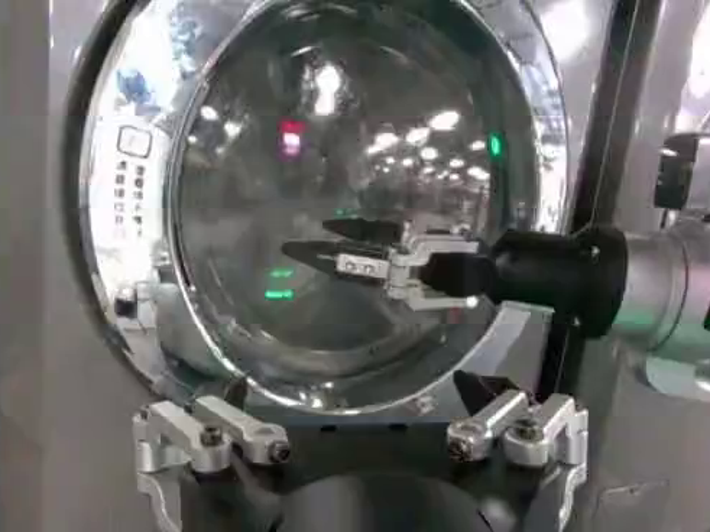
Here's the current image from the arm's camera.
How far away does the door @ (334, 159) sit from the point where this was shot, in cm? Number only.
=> 50.6
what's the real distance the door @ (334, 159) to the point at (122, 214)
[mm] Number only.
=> 219
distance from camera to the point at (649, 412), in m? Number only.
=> 0.781
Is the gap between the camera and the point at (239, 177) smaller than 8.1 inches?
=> No.
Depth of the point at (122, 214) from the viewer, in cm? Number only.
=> 39.8
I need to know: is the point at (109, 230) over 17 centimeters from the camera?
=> Yes.
